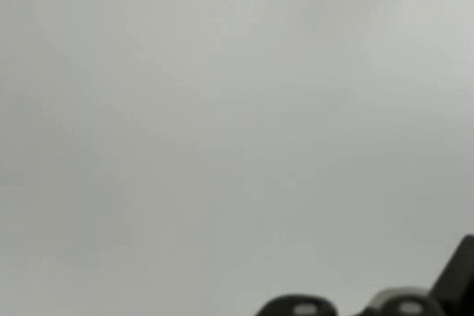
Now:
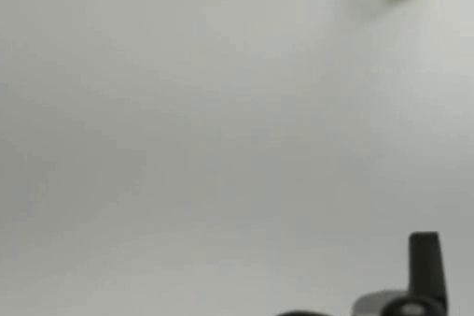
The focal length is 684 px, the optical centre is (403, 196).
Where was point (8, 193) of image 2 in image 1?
[6, 85]
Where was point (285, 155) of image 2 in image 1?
[254, 91]
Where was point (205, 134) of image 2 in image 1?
[186, 59]
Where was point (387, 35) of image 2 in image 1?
out of view
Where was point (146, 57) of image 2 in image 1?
out of view
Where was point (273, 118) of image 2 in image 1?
[250, 54]
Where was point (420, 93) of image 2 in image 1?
[391, 52]
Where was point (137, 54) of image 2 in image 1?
out of view
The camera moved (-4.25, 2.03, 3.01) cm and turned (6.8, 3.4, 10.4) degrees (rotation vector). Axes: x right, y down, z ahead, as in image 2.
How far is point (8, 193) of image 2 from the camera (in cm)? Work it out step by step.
In image 1: (6, 85)
Lens distortion: small
Without the rotation = (6, 85) rotated by (-6.8, -3.4, -10.4) degrees = (-54, 243)
Shift in x = -54 - 8 = -62 px
Pixels from centre = -54 - 403 = -457 px
Depth = (focal length × move right - pixels from centre × move ahead) / shift = (684 × (-4.25) - (-457) × 3.01) / (-62) = (-2907 - (-1375.57)) / (-62) = -1531.43 / (-62) = 24.7 cm
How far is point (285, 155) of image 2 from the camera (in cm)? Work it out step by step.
In image 1: (254, 91)
Lens distortion: small
Without the rotation = (254, 91) rotated by (-6.8, -3.4, -10.4) degrees = (203, 204)
Shift in x = 203 - 285 = -82 px
Pixels from centre = 203 - 403 = -200 px
Depth = (focal length × move right - pixels from centre × move ahead) / shift = (684 × (-4.25) - (-200) × 3.01) / (-82) = (-2907 - (-602)) / (-82) = -2305 / (-82) = 28.1 cm
